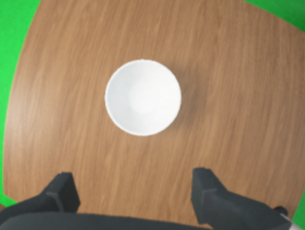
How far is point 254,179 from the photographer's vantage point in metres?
0.431

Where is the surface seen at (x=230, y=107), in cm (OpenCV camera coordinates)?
(19.5, -1.8, 42.6)

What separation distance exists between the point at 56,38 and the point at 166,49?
0.296 metres

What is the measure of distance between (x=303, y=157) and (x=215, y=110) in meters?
0.367

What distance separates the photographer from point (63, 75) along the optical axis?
416mm

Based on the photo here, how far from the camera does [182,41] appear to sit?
421mm

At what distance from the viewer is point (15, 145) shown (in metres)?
0.415

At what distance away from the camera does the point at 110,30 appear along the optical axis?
417mm

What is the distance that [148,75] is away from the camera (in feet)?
1.336

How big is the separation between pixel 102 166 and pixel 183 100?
25.2cm

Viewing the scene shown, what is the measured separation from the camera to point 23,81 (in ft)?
1.355

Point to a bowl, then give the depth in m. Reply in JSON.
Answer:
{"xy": [143, 97], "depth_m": 0.417}

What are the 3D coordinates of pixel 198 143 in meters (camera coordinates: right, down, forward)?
(0.111, 0.069, 0.426)

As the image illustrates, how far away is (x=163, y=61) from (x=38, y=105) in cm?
34.4

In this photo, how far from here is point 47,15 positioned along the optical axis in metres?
0.411
